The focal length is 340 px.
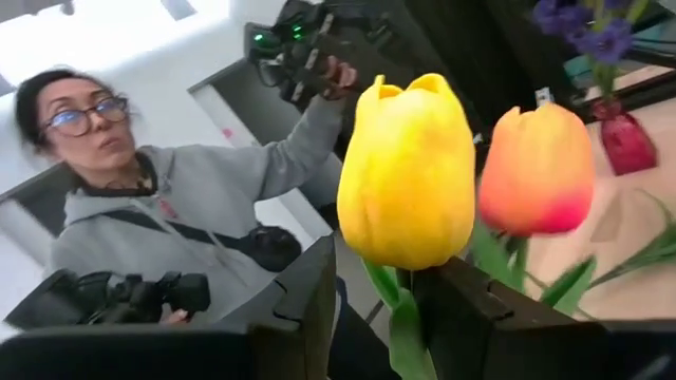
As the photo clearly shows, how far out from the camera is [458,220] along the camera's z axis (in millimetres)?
78

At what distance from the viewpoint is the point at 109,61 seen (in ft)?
9.417

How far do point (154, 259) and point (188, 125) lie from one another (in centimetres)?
288.0

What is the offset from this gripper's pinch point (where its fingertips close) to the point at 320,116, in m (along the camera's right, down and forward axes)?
(-0.063, -0.175, 0.627)

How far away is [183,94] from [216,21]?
89.6 centimetres

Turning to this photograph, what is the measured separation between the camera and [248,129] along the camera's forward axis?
3.728 meters

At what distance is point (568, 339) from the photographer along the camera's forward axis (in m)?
0.041

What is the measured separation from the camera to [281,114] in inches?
154.73

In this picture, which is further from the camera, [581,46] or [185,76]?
[185,76]

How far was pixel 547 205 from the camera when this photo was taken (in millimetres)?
102

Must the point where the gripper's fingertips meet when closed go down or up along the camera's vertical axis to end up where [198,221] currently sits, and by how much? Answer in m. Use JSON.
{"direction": "down", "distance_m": 0.041}

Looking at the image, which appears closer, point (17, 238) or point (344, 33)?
point (344, 33)

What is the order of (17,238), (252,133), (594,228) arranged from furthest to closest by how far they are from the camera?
(252,133) → (17,238) → (594,228)

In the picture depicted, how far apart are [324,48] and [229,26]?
133.44 inches

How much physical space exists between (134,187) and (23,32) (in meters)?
3.104

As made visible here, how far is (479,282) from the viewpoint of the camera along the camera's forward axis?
73mm

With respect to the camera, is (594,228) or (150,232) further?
(150,232)

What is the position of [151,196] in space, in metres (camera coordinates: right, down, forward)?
(-0.354, 0.013, 0.623)

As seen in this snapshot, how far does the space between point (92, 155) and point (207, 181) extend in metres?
0.194

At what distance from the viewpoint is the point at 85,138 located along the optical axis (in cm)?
57.6

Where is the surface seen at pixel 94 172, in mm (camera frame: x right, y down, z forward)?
(-439, -30, 595)

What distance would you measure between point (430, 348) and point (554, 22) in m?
0.465

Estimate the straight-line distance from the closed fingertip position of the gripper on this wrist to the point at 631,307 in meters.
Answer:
0.388

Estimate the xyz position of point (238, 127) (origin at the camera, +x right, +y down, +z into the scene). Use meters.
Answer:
(-1.113, -0.651, 3.572)

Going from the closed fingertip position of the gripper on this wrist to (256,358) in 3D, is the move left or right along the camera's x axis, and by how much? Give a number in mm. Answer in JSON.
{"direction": "left", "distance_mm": 20}

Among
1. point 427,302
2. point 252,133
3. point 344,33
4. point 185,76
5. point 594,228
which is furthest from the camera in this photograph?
point 252,133

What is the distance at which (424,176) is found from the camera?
0.249ft
